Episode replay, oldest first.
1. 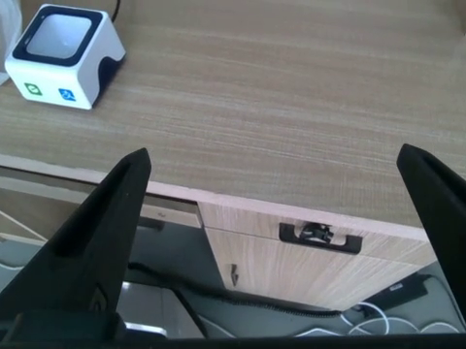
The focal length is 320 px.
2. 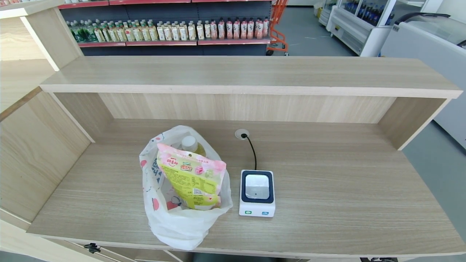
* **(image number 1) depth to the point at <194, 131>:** 388 mm
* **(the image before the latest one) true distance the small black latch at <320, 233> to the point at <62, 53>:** 376 mm
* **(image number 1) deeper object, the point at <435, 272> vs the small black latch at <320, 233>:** the point at <435, 272>
